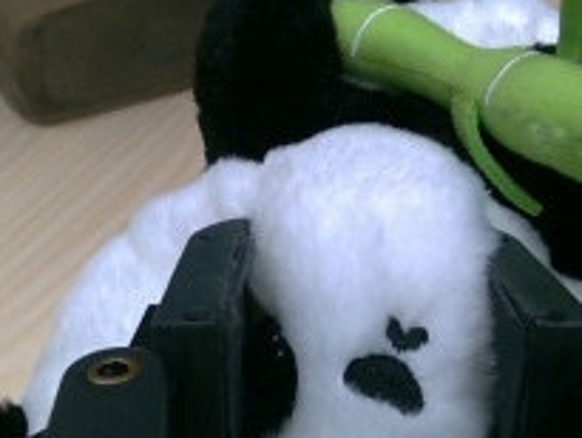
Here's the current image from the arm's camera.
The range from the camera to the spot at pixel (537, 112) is 10 cm.
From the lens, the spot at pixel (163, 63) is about 31 cm away.
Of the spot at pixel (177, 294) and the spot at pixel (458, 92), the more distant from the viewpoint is the spot at pixel (458, 92).
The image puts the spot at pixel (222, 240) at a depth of 10 cm.
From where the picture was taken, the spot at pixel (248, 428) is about 9 cm away.
